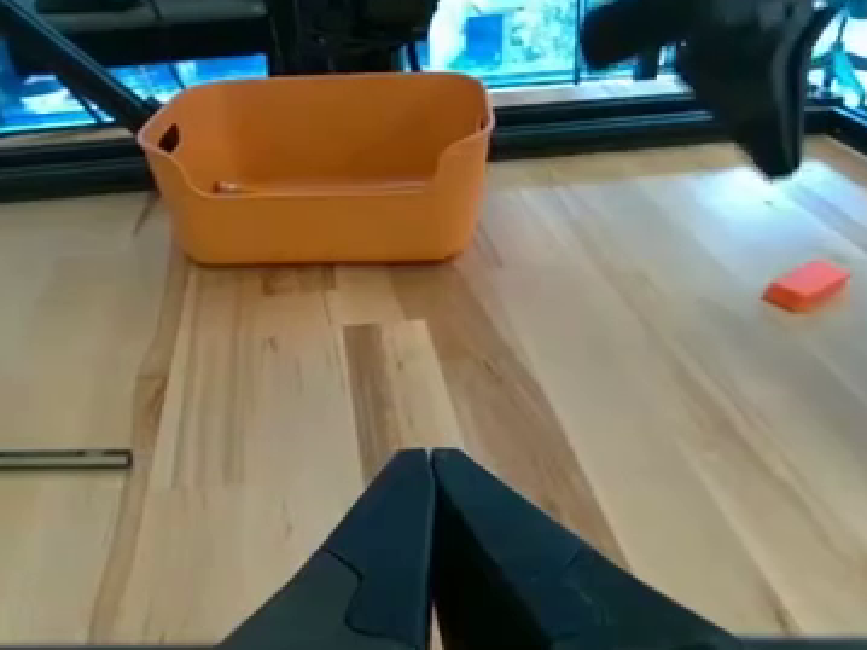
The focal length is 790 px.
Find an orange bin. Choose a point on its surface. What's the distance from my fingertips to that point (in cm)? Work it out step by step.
Where the fingertips would meet: pixel (437, 479), depth ≈ 10.9 cm
Orange bin: pixel (317, 167), depth ≈ 57.1 cm
Forward = object depth - fingertip depth = 57.1 - 10.9 = 46.2 cm
Right of the fingertips ≈ -4.2 cm
Down from the fingertips ≈ -14.8 cm
Straight-line distance = sqrt(forward^2 + right^2 + down^2) = sqrt(46.2^2 + (-4.2)^2 + (-14.8)^2) = 48.7 cm
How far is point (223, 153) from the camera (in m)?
0.559
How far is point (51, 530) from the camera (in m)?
0.302
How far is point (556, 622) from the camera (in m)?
0.061
